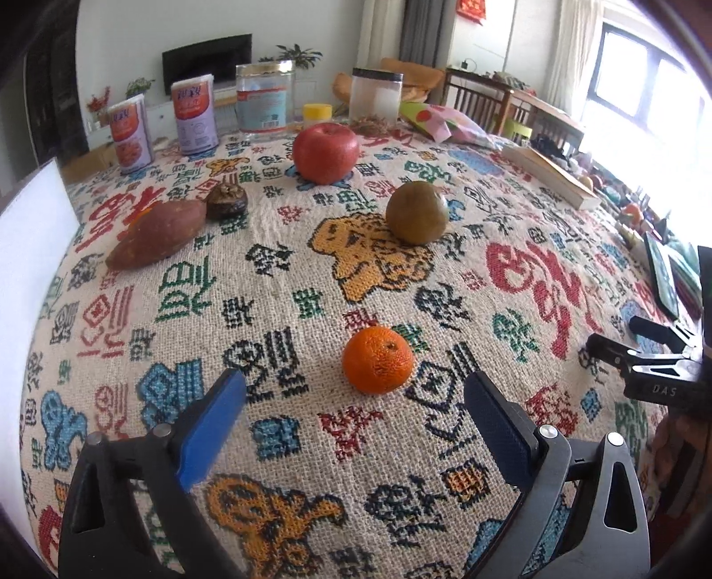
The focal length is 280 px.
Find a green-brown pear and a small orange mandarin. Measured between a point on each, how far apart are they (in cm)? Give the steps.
Green-brown pear: at (416, 212), depth ≈ 18.3 cm
Small orange mandarin: at (378, 359), depth ≈ 11.6 cm
Difference across the image ≈ 9.2 cm
Depth difference = 18.3 - 11.6 = 6.7 cm
Total distance = sqrt(difference across the image^2 + depth difference^2) = sqrt(9.2^2 + 6.7^2) = 11.4 cm
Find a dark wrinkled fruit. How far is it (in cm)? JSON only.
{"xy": [227, 201], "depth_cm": 19.8}
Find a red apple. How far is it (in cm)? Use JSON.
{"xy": [326, 152], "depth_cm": 22.8}
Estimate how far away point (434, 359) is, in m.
0.144
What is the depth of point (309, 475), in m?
0.100
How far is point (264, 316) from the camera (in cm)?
15.2
